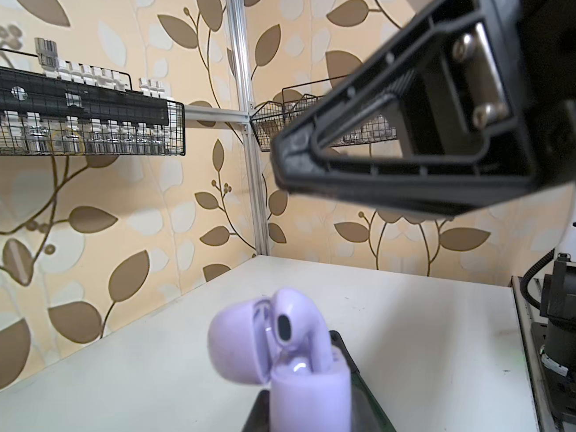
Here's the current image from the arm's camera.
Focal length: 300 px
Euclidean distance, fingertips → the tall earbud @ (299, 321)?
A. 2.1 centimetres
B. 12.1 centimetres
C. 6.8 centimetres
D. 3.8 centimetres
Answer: D
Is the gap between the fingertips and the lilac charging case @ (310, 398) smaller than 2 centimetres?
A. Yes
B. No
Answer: B
